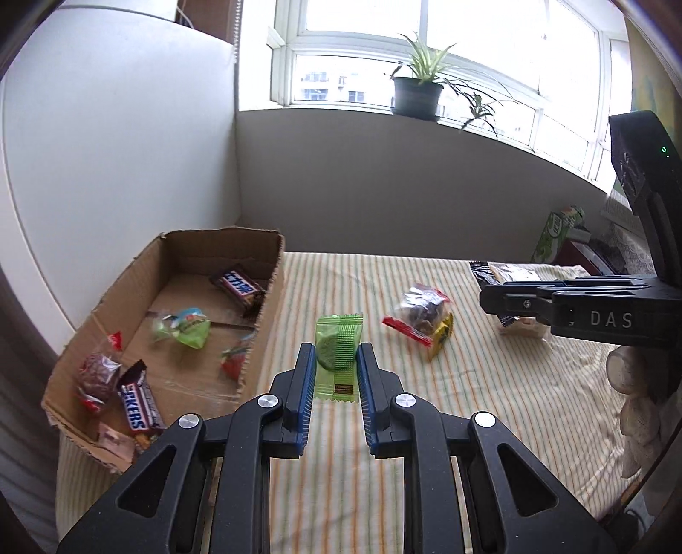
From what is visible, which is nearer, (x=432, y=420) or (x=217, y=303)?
(x=432, y=420)

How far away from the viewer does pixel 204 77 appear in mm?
356

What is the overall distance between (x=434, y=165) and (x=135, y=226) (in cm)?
72.5

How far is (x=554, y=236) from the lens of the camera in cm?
72.2

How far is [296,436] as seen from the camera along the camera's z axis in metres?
0.067

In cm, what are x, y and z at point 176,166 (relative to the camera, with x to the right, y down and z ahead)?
(-27.4, -19.9, 35.7)

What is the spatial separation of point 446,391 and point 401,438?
17.0 cm

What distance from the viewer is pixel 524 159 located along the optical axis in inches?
24.48

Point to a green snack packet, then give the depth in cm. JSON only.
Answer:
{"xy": [338, 356], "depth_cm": 11.1}

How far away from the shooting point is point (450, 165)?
2.160 feet

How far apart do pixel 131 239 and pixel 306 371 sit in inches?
12.99

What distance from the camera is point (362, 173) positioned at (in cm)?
68.1

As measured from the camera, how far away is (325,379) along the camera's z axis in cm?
11.0

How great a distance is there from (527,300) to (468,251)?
2.737 ft

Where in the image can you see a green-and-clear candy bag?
(183, 328)

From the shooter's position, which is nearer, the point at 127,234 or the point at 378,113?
the point at 127,234

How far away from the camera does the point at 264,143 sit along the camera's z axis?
2.033 ft

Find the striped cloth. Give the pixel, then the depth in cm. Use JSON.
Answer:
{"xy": [490, 405], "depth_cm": 19.1}

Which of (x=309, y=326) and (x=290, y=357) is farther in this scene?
(x=309, y=326)

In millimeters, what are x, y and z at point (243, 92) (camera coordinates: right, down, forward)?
(-256, -526, 551)
